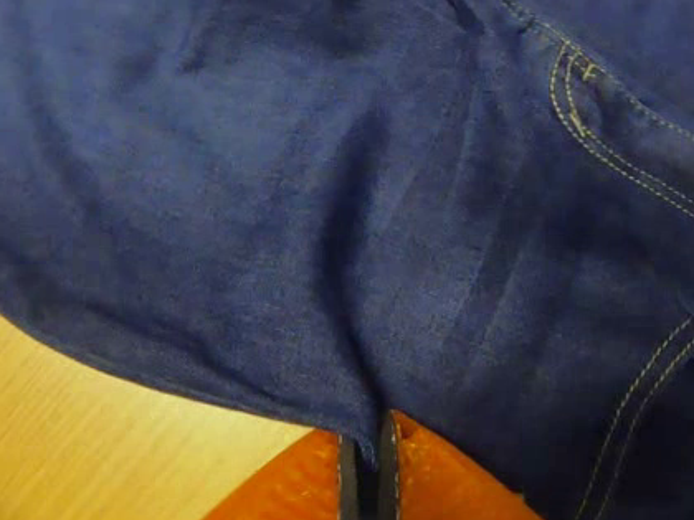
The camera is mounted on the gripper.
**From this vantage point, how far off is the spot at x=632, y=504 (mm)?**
Around 129 millimetres.

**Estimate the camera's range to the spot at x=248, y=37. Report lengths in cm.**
Looks like 17 centimetres.

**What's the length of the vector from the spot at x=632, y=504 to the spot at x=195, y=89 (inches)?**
Around 8 inches, point to point.

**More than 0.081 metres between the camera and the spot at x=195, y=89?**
Yes

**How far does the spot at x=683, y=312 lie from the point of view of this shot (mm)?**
About 147 millimetres from the camera.

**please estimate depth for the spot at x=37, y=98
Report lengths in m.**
The camera is 0.17 metres from the spot at x=37, y=98.

